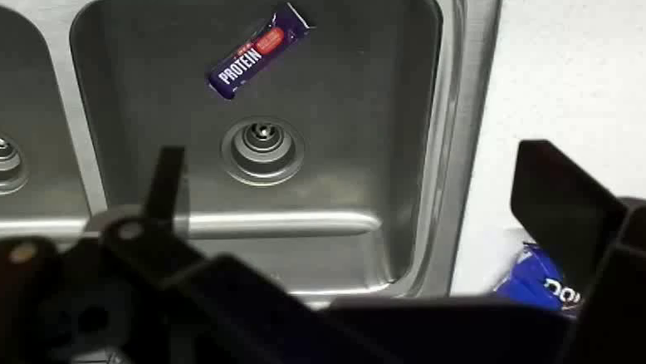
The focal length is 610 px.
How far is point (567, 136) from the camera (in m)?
0.631
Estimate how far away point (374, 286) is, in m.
0.789
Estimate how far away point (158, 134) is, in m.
0.800
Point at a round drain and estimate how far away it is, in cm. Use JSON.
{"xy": [263, 150], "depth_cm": 82.6}
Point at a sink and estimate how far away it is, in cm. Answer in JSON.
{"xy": [468, 53], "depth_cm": 57.5}
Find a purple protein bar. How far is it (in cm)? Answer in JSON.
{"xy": [257, 53], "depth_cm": 71.9}
